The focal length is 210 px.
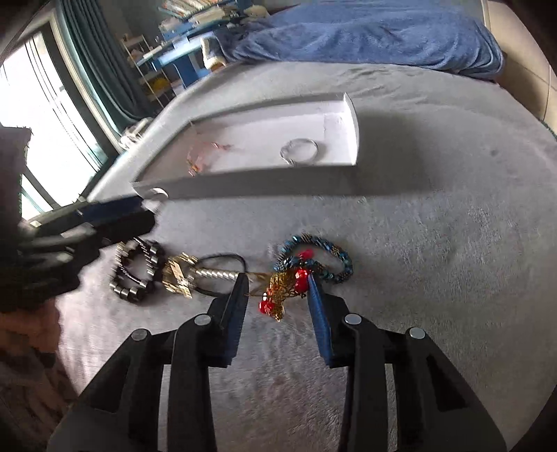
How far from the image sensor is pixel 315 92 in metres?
0.385

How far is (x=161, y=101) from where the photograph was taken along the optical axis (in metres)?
1.664

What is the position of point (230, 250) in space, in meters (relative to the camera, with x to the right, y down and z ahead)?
(-0.041, 0.020, 0.187)

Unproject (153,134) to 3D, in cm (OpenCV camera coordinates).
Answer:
(-33.1, -25.3, 46.7)

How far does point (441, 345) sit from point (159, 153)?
420mm

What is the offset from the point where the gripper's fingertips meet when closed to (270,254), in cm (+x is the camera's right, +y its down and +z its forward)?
(-0.6, -1.5, 4.5)

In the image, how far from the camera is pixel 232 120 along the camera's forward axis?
1.125 feet

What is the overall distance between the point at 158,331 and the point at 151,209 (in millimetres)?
179

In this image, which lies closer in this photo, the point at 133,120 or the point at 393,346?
the point at 393,346

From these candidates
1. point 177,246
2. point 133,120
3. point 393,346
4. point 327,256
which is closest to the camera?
point 393,346

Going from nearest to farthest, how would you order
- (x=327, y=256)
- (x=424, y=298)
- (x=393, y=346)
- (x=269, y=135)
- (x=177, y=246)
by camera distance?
(x=393, y=346), (x=424, y=298), (x=327, y=256), (x=177, y=246), (x=269, y=135)

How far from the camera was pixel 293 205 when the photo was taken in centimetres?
20.0

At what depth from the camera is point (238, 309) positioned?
0.091 meters

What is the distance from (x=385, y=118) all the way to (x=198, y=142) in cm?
32.3

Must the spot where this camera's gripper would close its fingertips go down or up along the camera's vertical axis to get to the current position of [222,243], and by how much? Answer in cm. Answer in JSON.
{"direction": "up", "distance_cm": 2.2}

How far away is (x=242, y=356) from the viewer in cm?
12.6

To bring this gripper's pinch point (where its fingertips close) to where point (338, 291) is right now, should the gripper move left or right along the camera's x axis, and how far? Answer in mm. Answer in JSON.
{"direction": "right", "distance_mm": 43}

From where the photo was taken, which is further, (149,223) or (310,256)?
(310,256)

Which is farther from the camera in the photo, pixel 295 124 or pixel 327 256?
pixel 295 124

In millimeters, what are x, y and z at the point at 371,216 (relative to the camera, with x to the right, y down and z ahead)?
(82, -10, 172)

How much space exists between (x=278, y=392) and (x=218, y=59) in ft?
3.745

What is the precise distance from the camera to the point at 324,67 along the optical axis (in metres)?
0.549

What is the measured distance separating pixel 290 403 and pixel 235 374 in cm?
4.2

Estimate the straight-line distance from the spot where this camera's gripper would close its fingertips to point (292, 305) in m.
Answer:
0.024

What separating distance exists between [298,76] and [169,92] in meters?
1.893

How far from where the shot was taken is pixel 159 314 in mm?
161

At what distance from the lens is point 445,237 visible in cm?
13.8
